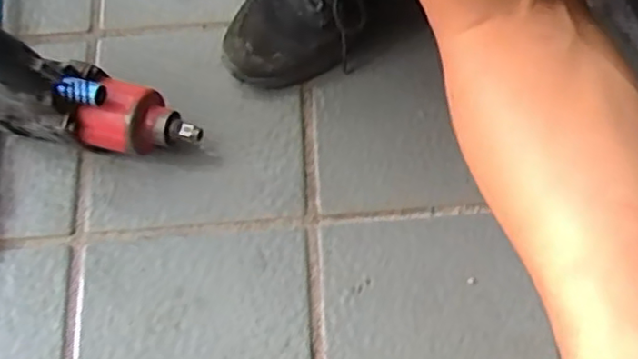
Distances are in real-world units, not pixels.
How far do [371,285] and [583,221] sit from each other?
1.098 feet

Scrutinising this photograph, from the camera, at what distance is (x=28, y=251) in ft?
1.955

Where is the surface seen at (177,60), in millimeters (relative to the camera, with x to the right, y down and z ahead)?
(-135, -115, 638)

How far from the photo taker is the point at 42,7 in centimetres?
67.6

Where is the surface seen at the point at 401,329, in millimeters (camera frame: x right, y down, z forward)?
(71, 128, 537)

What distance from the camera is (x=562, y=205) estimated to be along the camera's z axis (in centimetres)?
23.9

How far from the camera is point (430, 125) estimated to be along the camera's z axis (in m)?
0.591

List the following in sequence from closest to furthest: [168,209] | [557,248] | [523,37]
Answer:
1. [557,248]
2. [523,37]
3. [168,209]

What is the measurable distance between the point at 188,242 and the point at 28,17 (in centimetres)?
28.5

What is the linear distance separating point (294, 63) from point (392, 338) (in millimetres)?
261

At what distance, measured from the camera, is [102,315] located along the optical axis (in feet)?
1.865

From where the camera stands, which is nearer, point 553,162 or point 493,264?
point 553,162

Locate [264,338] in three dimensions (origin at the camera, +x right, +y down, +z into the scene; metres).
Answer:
(-0.046, 0.136, 0.550)

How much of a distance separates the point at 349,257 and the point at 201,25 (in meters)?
0.276

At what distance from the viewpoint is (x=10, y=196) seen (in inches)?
24.26

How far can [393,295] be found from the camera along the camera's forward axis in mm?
546

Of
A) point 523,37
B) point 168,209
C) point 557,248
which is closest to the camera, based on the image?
point 557,248

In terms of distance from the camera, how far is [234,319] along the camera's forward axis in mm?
558

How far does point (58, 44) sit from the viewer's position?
2.162ft

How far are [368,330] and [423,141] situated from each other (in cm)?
18.0

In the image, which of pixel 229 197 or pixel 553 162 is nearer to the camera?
pixel 553 162

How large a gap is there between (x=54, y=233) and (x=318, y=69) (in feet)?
0.914
